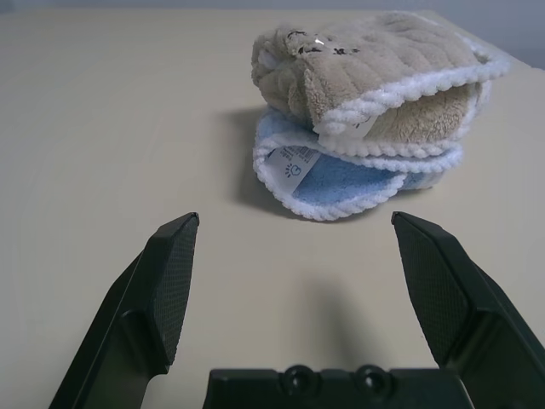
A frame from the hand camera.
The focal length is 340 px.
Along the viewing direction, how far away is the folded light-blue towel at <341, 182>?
I'd say 20.4 centimeters.
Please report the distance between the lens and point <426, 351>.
Depth: 14.2 centimeters.
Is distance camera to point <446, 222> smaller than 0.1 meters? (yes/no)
No
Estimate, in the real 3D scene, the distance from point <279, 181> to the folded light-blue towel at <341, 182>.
Roughly 3.8 centimeters in a straight line.
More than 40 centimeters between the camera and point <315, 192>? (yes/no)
No
